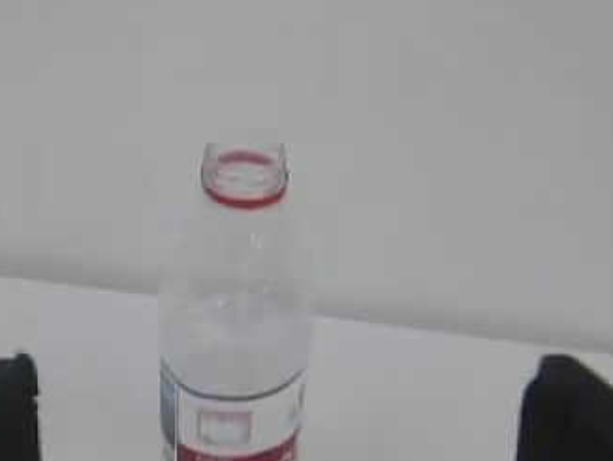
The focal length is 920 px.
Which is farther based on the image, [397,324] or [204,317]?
[397,324]

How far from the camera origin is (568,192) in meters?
0.51

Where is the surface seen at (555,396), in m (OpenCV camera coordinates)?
(0.028, 0.019, 0.107)

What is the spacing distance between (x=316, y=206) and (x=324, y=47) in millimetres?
105

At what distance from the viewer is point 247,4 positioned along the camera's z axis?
0.46 meters

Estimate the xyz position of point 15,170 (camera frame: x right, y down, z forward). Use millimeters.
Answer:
(-174, -36, 549)

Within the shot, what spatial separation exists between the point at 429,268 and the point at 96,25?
24.0cm

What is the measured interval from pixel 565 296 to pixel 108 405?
27.5 centimetres

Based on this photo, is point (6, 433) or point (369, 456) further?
point (369, 456)

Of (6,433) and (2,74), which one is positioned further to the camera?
(2,74)

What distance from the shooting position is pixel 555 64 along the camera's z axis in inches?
18.27

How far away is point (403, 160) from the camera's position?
1.681 ft

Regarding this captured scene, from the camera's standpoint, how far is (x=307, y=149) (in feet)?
1.69

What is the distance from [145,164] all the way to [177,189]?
0.079ft

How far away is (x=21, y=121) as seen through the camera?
0.52 metres

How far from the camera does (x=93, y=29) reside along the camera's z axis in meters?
0.48

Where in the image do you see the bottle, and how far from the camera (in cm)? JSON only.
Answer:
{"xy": [230, 345], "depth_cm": 35.4}

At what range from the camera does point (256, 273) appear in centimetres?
35.2
